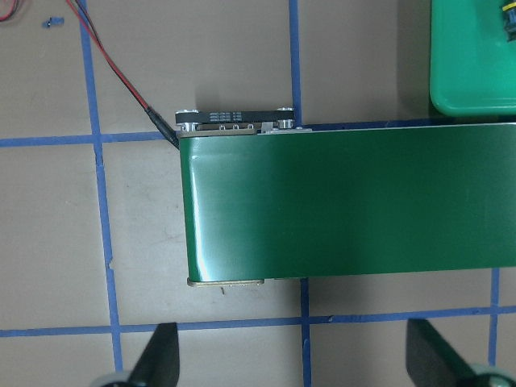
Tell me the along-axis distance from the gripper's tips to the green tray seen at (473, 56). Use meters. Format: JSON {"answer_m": 0.292}
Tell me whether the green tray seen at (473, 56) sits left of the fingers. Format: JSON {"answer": false}
